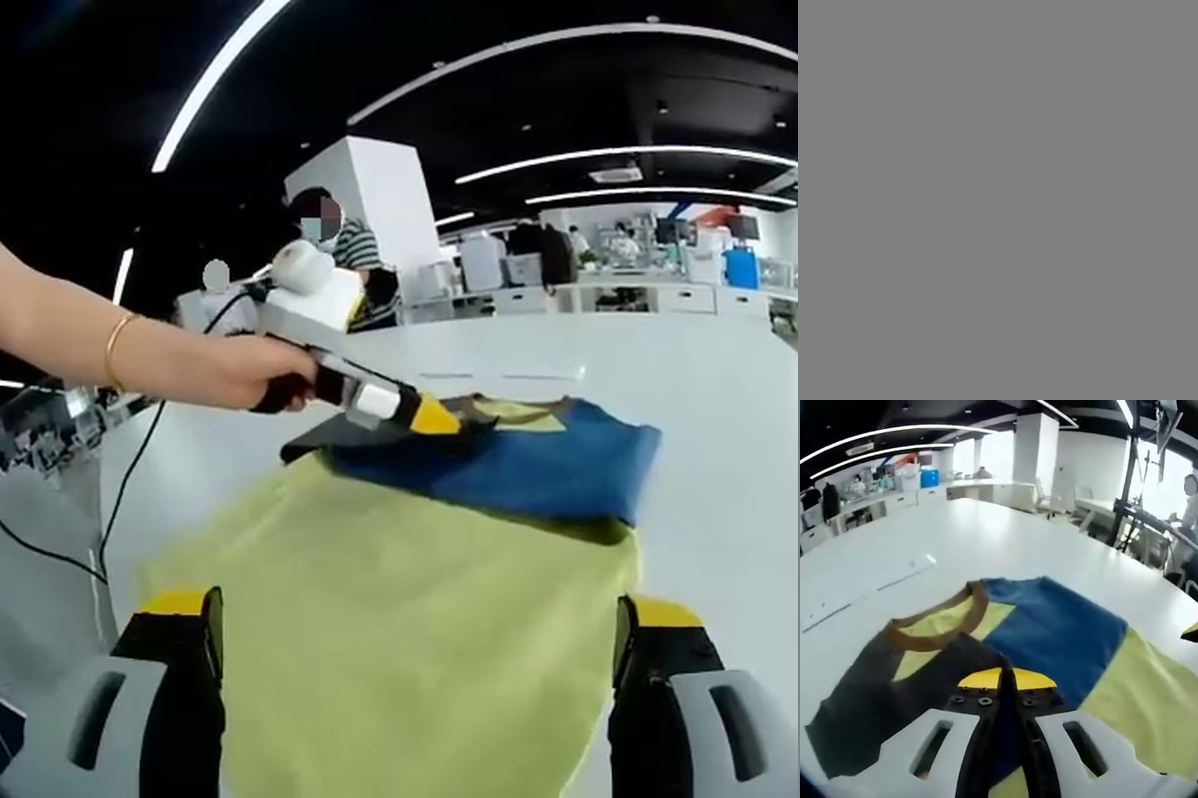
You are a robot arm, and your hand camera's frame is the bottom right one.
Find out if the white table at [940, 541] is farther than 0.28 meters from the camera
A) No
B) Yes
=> B
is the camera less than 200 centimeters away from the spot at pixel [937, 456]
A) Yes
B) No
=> B
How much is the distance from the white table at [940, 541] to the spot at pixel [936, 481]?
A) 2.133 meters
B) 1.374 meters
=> A
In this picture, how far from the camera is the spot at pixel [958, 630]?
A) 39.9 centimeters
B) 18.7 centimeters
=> B
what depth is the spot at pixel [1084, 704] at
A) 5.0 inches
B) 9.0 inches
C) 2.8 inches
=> A
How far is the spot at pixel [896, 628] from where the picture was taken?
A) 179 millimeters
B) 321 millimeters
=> A
